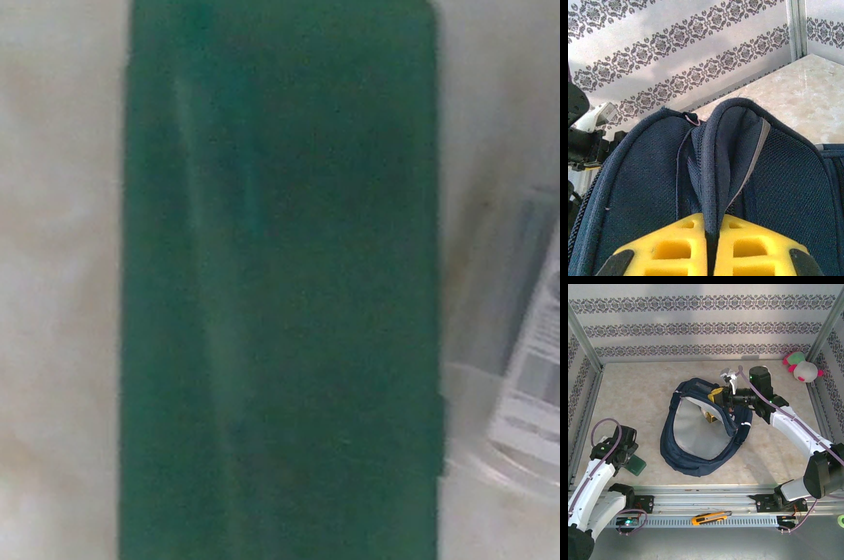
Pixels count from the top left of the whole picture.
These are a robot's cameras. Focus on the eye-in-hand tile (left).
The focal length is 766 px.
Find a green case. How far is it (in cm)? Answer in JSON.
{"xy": [280, 415], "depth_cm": 16.0}
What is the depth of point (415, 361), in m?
0.164
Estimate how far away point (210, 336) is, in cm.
15.8
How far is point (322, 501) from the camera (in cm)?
16.1
